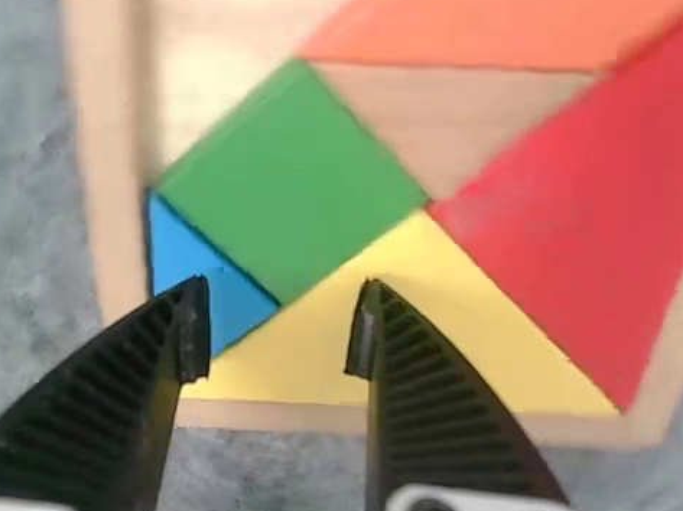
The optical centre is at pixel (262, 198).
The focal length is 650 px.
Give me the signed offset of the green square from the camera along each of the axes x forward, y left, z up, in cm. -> 11.9, -0.6, 0.3
